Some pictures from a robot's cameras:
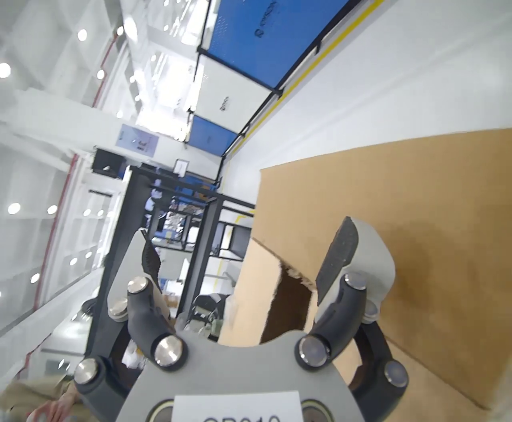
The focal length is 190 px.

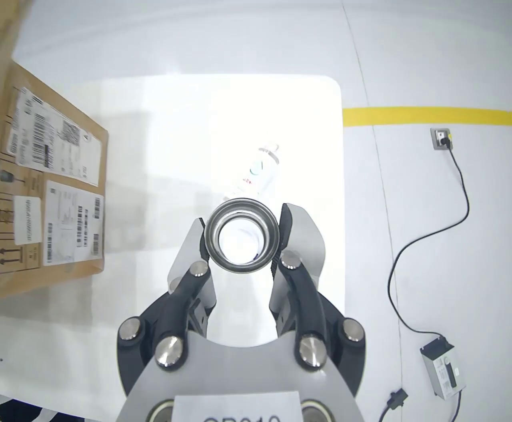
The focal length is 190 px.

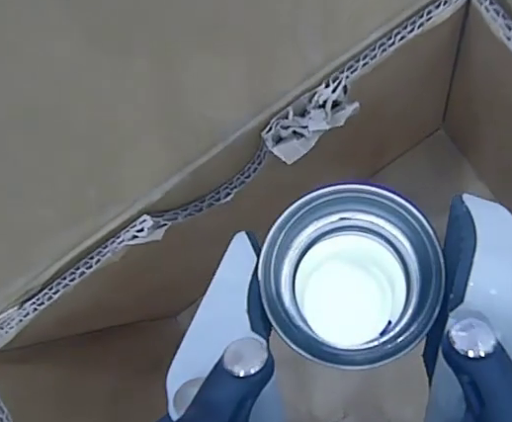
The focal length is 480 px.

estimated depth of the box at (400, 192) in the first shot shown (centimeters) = 11.1
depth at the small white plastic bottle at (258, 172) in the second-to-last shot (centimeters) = 27.2
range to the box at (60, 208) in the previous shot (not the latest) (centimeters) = 23.4
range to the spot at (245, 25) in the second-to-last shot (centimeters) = 100.7
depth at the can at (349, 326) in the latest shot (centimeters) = 9.5
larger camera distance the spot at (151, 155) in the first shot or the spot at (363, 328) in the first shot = spot at (151, 155) in the first shot
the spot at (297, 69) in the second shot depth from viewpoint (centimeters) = 97.1
